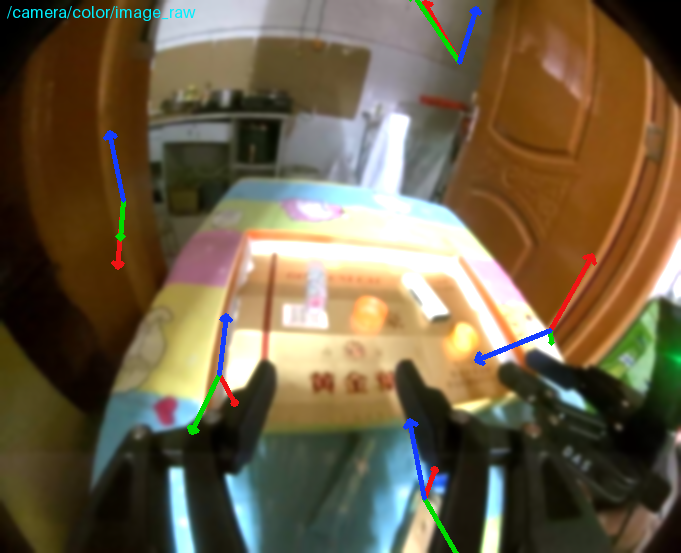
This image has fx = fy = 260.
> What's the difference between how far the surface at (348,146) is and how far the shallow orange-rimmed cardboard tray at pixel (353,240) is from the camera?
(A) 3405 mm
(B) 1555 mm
B
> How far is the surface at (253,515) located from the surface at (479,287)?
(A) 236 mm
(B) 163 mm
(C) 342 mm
C
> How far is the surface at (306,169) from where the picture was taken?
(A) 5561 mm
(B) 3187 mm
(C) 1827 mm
C
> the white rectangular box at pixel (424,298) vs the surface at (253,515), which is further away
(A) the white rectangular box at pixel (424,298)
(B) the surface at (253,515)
A
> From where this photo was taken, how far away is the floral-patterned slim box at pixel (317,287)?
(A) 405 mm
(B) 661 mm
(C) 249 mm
C
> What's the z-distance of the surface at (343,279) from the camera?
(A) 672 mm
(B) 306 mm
B
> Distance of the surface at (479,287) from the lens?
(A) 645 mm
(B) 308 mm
B
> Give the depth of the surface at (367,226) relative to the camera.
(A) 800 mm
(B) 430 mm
B
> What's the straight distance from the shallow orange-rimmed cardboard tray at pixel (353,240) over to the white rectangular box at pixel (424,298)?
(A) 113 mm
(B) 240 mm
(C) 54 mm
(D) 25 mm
A
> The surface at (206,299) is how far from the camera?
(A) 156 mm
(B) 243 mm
B
